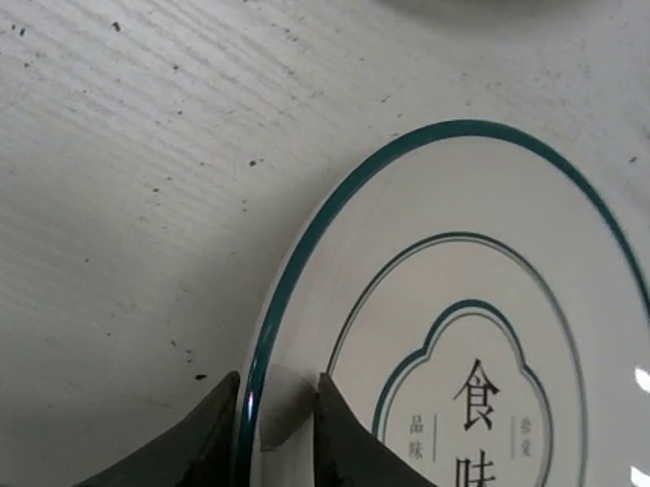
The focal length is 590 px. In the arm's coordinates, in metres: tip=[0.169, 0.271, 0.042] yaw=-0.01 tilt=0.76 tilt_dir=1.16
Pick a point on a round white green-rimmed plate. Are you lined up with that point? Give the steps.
Round white green-rimmed plate: at (461, 285)
Where the gripper would land, going straight down: (262, 374)
Error right in the picture ≈ 0.074 m
Error up in the picture ≈ 0.020 m
Picture right, in the arm's axes = (cos(yaw), sin(yaw)) = (cos(-0.01), sin(-0.01)) = (1.000, -0.010)
Picture up, in the arm's axes = (-sin(yaw), cos(yaw)) = (0.010, 1.000)
Move = error right * picture right + error up * picture up = 0.074 * (1.000, -0.010) + 0.020 * (0.010, 1.000) = (0.074, 0.019) m
Target = tip + move = (0.169, 0.271) + (0.074, 0.019) = (0.243, 0.290) m
Distance to move = sqrt(0.074^2 + 0.019^2) = 0.076 m
Lined up (within 0.02 m)? 0.076 >= 0.02, so no
